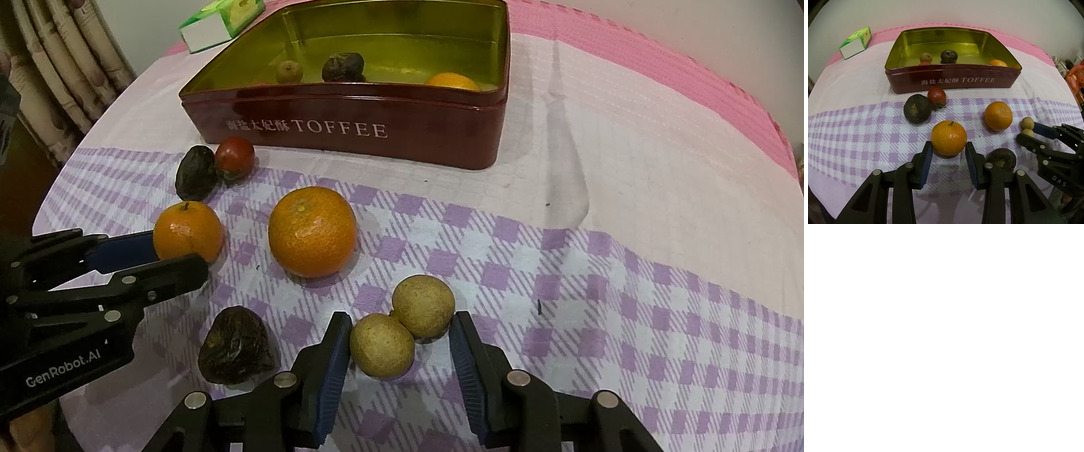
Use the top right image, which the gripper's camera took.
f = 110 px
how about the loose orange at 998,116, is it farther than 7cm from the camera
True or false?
true
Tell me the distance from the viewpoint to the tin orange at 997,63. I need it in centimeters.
about 18.4cm
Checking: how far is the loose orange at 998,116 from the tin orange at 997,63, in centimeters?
about 12.0cm
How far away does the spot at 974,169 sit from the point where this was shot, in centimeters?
about 7.5cm
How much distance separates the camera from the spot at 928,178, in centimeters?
about 11.4cm
